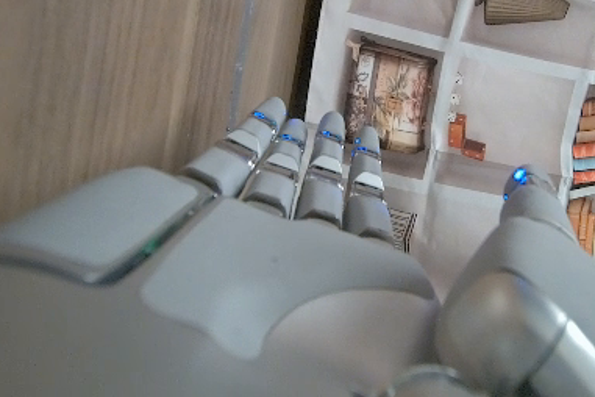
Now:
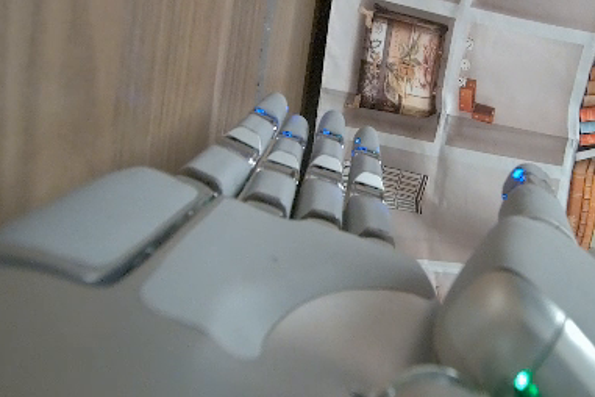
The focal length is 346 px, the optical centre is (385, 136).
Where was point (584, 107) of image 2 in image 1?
[577, 143]
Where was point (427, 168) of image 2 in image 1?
[415, 206]
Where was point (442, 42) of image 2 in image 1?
[431, 77]
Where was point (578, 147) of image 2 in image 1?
[572, 185]
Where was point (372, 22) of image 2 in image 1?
[359, 55]
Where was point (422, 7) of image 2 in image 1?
[411, 40]
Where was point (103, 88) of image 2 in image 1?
out of view
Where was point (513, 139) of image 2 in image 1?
[504, 177]
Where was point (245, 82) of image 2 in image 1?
[210, 128]
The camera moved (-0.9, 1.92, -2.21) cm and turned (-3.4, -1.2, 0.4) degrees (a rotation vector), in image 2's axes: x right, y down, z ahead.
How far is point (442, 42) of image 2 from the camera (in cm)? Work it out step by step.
Same point in image 1: (431, 77)
Lens distortion: small, but non-square pixels can throw off triangulation
Estimated depth ~ 51.0 cm
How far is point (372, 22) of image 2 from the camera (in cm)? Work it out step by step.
Same point in image 1: (359, 55)
Lens distortion: small, but non-square pixels can throw off triangulation
Estimated depth ~ 49.3 cm
